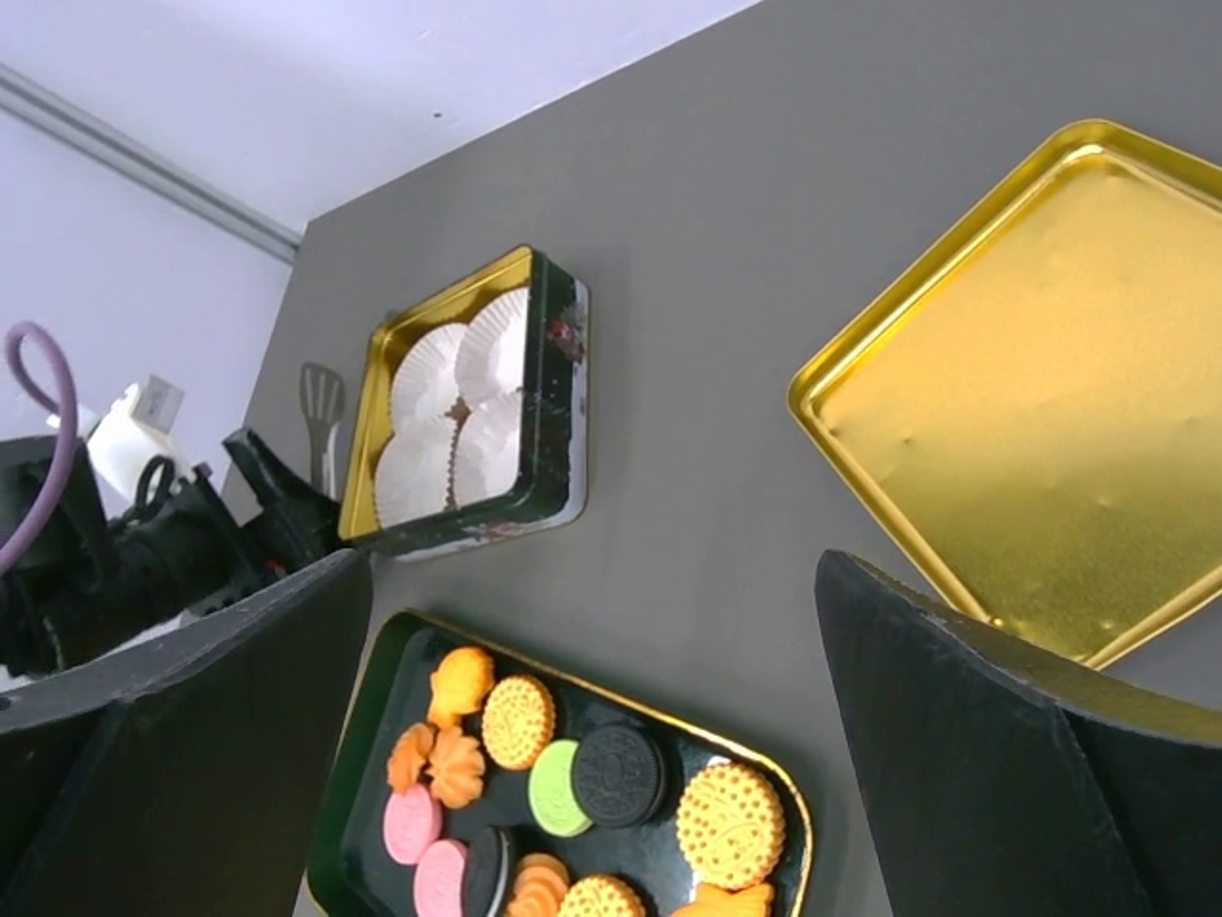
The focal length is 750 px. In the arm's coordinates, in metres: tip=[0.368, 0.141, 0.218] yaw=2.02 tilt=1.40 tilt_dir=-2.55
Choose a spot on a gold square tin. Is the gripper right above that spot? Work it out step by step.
Gold square tin: at (1016, 409)
Where the gripper would land: (917, 704)
Offset right in the picture ≈ 0.061 m
Offset up in the picture ≈ 0.106 m
Picture right, in the arm's axes = (cos(yaw), sin(yaw)) = (cos(2.02), sin(2.02)) = (-0.434, 0.901)
Picture up, in the arm's axes = (-sin(yaw), cos(yaw)) = (-0.901, -0.434)
Move = offset right × picture right + offset up × picture up = 0.061 × (-0.434, 0.901) + 0.106 × (-0.901, -0.434) = (-0.122, 0.009) m
Target = tip + move = (0.368, 0.141) + (-0.122, 0.009) = (0.246, 0.150) m
Length of the move = √((-0.122)² + 0.009²) = 0.122 m
Lined up (within 0.02 m)? 0.122 ≥ 0.02, so no
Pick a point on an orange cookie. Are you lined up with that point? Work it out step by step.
Orange cookie: at (732, 820)
Where the gripper would land: (917, 704)
Offset right in the picture ≈ -0.080 m
Offset up in the picture ≈ -0.039 m
Picture right, in the arm's axes = (cos(yaw), sin(yaw)) = (cos(2.02), sin(2.02)) = (-0.434, 0.901)
Picture up, in the arm's axes = (-sin(yaw), cos(yaw)) = (-0.901, -0.434)
Move = offset right × picture right + offset up × picture up = -0.080 × (-0.434, 0.901) + (-0.039) × (-0.901, -0.434) = (0.070, -0.055) m
Target = tip + move = (0.368, 0.141) + (0.070, -0.055) = (0.438, 0.086) m
Length of the move = √(0.070² + (-0.055)²) = 0.089 m
Lined up (within 0.02 m)? 0.089 ≥ 0.02, so no
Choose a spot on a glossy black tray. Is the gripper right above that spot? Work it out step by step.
Glossy black tray: at (354, 874)
Where the gripper would land: (917, 704)
Offset right in the picture ≈ -0.358 m
Offset up in the picture ≈ -0.064 m
Picture right, in the arm's axes = (cos(yaw), sin(yaw)) = (cos(2.02), sin(2.02)) = (-0.434, 0.901)
Picture up, in the arm's axes = (-sin(yaw), cos(yaw)) = (-0.901, -0.434)
Move = offset right × picture right + offset up × picture up = -0.358 × (-0.434, 0.901) + (-0.064) × (-0.901, -0.434) = (0.213, -0.295) m
Target = tip + move = (0.368, 0.141) + (0.213, -0.295) = (0.581, -0.154) m
Length of the move = √(0.213² + (-0.295)²) = 0.364 m
Lined up (within 0.02 m)? 0.364 ≥ 0.02, so no
